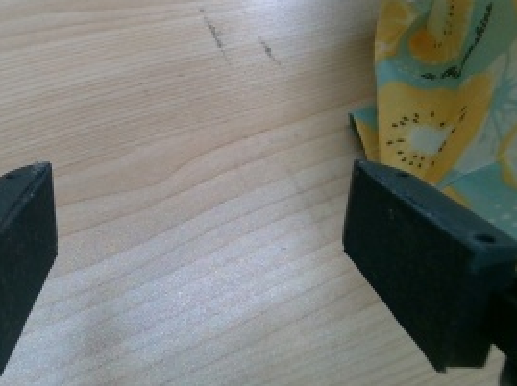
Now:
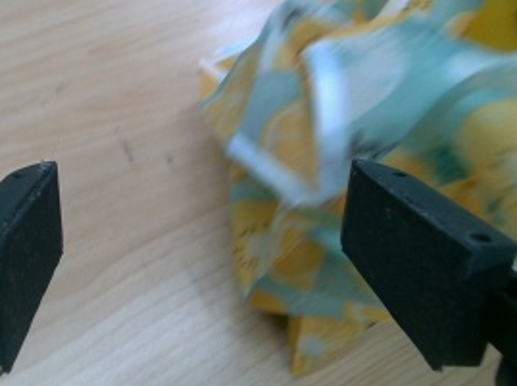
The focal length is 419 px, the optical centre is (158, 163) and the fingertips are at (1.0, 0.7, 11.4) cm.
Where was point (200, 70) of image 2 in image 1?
out of view
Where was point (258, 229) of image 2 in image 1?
[423, 119]
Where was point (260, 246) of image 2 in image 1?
[428, 140]
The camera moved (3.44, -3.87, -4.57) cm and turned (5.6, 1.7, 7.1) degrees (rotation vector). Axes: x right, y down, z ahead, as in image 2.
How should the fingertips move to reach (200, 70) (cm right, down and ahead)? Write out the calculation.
Same point in image 1: out of view, so can't triangulate
Estimated depth ≈ 27.5 cm
Right of the camera = (x - centre x) · depth / focal length = (200 - 158) · 27.5 / 419 = 2.8 cm
Down from the camera = (y - centre y) · depth / focal length = (70 - 163) · 27.5 / 419 = -6.1 cm
From the fingertips = (right, down, depth) - fingertips = (2.8, -6.1, 27.5) - (1.0, 0.7, 11.4) = (1.8, -6.8, 16.1) cm
Would closing now pinch that exact spot? no
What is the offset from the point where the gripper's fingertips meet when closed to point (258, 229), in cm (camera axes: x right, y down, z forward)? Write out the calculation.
Same point in image 1: (423, 119)
Lens distortion: small
Without the rotation = (423, 119) rotated by (-5.6, -1.7, -7.1) degrees = (399, 130)
Shift in x = 399 - 258 = 141 px
Pixels from centre = 399 - 158 = 241 px
Depth = (focal length · move right - pixels from centre · move ahead) / shift = (419 · 3.44 - 241 · (-4.57)) / 141 = (1441.36 - (-1101.37)) / 141 = 2542.73 / 141 = 18.0 cm
Right of the camera = (x - centre x) · depth / focal length = (258 - 158) · 18.0 / 419 = 4.3 cm
Down from the camera = (y - centre y) · depth / focal length = (229 - 163) · 18.0 / 419 = 2.8 cm
From the fingertips = (right, down, depth) - fingertips = (4.3, 2.8, 18.0) - (1.0, 0.7, 11.4) = (3.3, 2.1, 6.6) cm
Would closing now pinch that exact spot? no
